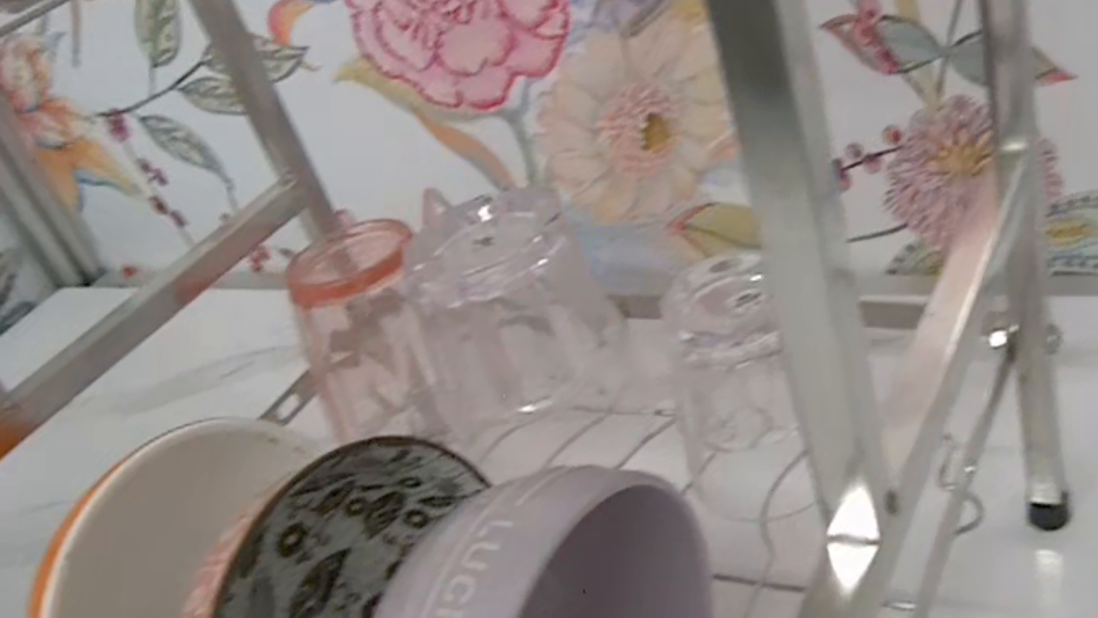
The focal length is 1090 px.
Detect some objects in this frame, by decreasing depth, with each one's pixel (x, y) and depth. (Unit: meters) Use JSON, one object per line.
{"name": "clear glass cup", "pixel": [365, 349], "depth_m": 0.443}
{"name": "clear glass cup", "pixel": [515, 320], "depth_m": 0.401}

